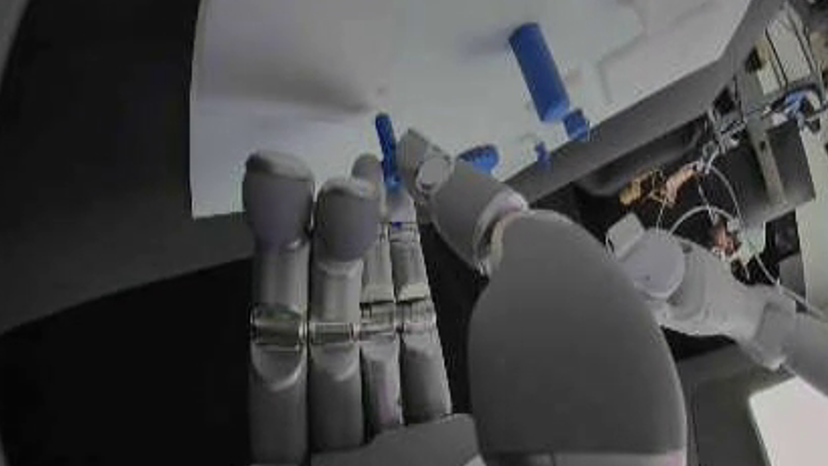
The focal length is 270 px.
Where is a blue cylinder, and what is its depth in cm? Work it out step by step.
Pixel: (528, 45)
Opposite edges: (523, 27), (558, 119)
Span in the image = sqrt((558 - 523)**2 + (119 - 27)**2) = 98 px
Real span ~ 4.1 cm
Distance from the camera = focal length * real span / span in the image = 270 * 4.1 / 98 = 11.3 cm
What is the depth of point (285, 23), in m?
0.07
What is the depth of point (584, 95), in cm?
22.1
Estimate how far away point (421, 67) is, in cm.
12.8
